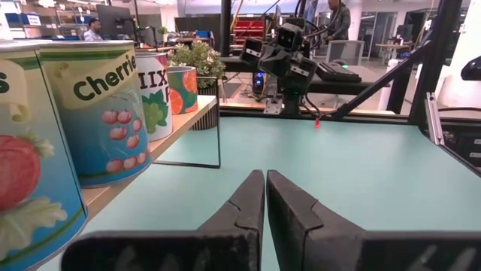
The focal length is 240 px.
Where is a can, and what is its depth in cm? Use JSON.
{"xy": [91, 67], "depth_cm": 14.6}
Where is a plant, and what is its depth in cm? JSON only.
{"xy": [199, 56], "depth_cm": 63.5}
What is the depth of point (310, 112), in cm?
79.2
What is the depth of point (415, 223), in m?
0.346
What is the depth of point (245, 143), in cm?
60.6
